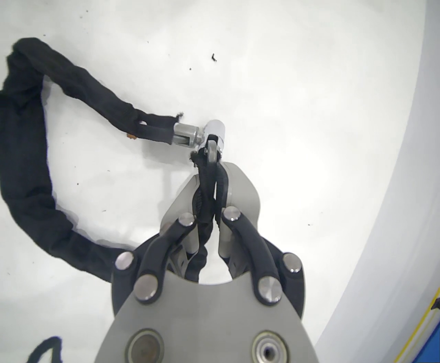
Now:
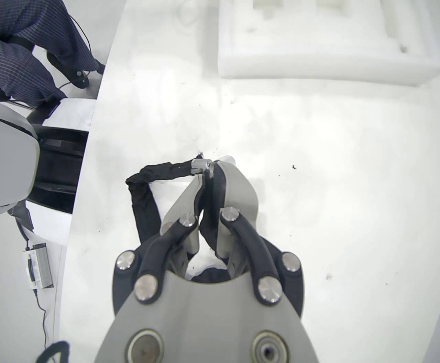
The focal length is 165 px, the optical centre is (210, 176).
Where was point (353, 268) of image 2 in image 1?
[275, 206]
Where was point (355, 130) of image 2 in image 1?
[303, 23]
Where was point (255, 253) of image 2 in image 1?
on the gripper
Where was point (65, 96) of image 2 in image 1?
out of view
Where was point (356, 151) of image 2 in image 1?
[301, 53]
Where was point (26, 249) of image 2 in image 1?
out of view
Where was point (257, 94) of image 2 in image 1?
out of view
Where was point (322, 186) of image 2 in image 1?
[250, 97]
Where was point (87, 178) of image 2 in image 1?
out of view
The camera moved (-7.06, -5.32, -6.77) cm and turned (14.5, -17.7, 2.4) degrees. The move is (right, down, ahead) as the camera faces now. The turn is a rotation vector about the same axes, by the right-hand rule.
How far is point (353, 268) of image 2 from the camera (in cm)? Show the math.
Same point in image 1: (275, 206)
Lens distortion: too large to triangulate
Estimated depth ~ 20.2 cm
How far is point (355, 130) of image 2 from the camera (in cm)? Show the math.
Same point in image 1: (303, 23)
Lens distortion: too large to triangulate
Estimated depth ~ 21.2 cm
